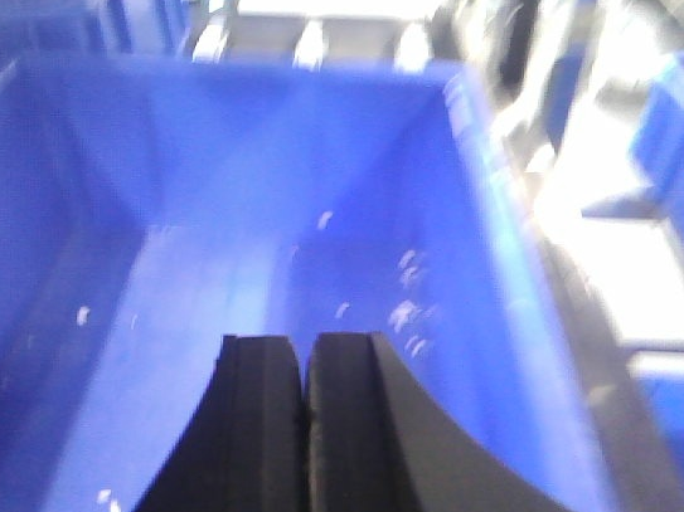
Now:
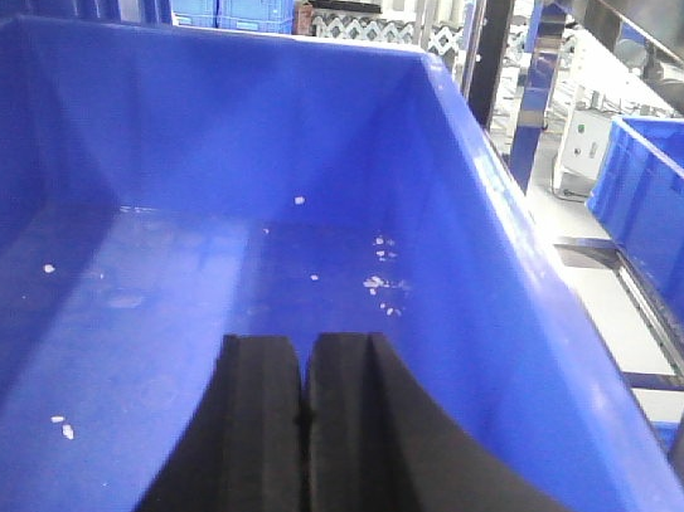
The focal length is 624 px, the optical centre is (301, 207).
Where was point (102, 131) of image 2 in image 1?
[122, 161]
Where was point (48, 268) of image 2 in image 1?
[84, 311]
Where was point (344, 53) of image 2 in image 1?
[363, 82]
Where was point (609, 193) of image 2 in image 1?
[653, 142]
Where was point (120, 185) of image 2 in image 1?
[145, 210]
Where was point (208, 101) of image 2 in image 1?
[227, 130]
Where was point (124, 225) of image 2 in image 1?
[152, 252]
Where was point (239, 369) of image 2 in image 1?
on the gripper
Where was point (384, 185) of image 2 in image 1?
[413, 204]
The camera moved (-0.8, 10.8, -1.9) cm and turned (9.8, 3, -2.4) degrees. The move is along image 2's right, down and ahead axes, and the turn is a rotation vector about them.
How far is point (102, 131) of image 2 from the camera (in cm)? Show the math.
In image 1: (122, 161)
Lens distortion: small
With the camera's turn undone = (122, 161) rotated by (-9.8, -3, 2.4) degrees = (86, 260)
Shift in y = 260 - 131 = 129 px
Pixels from centre = 260 - 207 = 53 px
Depth = (focal length * move down - pixels from centre * move ahead) / shift = (624 * 10.8 - 53 * (-1.9)) / 129 = (6739.2 - (-100.7)) / 129 = 6839.9 / 129 = 53.0 cm
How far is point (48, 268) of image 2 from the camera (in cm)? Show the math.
In image 1: (84, 311)
Lens distortion: small
With the camera's turn undone = (84, 311) rotated by (-9.8, -3, 2.4) degrees = (29, 418)
Shift in y = 418 - 268 = 150 px
Pixels from centre = 418 - 207 = 211 px
Depth = (focal length * move down - pixels from centre * move ahead) / shift = (624 * 10.8 - 211 * (-1.9)) / 150 = (6739.2 - (-400.9)) / 150 = 7140.1 / 150 = 47.6 cm
